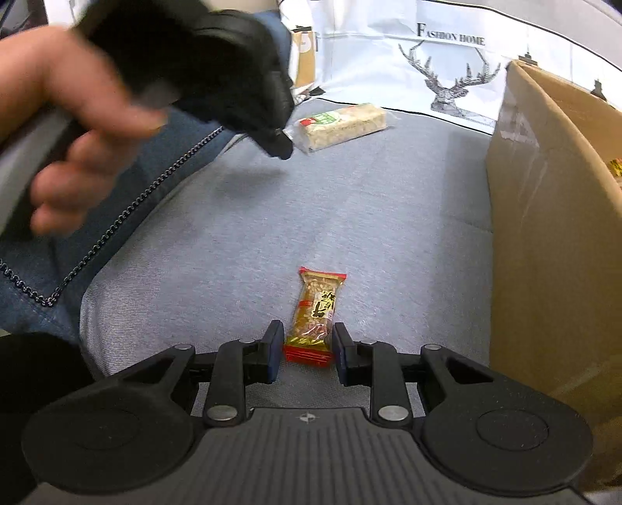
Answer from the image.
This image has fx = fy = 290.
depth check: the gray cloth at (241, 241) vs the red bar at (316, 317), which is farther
That would be the gray cloth.
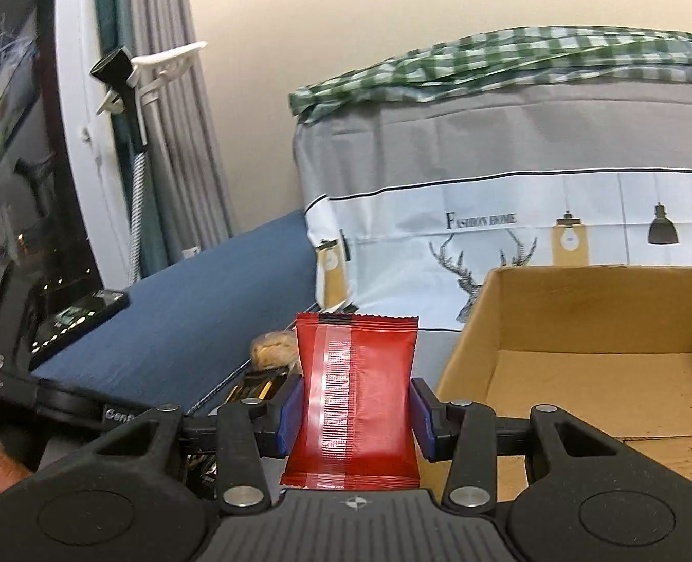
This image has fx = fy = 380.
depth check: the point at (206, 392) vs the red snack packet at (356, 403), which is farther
That would be the point at (206, 392).
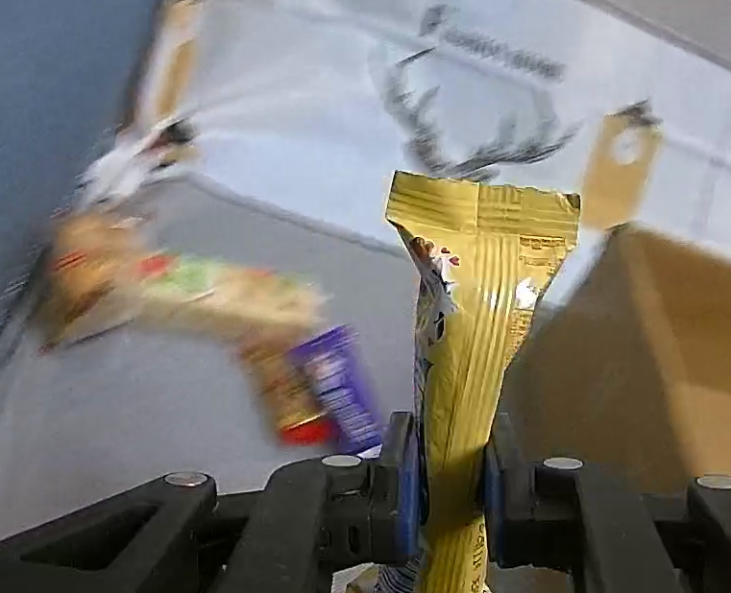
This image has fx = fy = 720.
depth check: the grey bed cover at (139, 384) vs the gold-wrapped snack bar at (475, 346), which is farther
That would be the grey bed cover.
